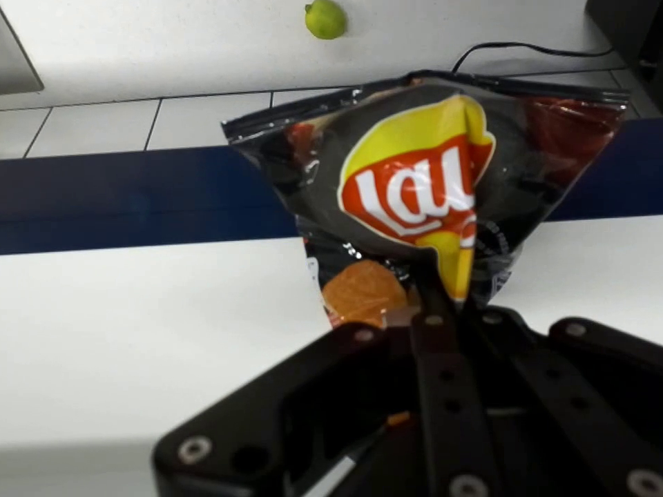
**Question:** From the flat end seal @ (296, 110), how far is point (18, 372), in centimeters?
**Answer:** 29.3 cm

**Question:** At what distance from the camera does the flat end seal @ (296, 110) appear, in centimeters?
**Answer:** 14.5 cm

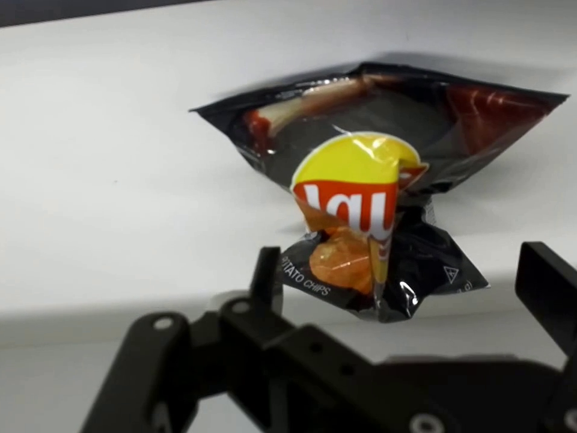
**Question:** From the packet @ (376, 181), how far is point (3, 362), in centimeters?
**Answer:** 45.1 cm

**Question:** At what distance from the camera does the packet @ (376, 181) appear, in centimeters?
**Answer:** 16.2 cm

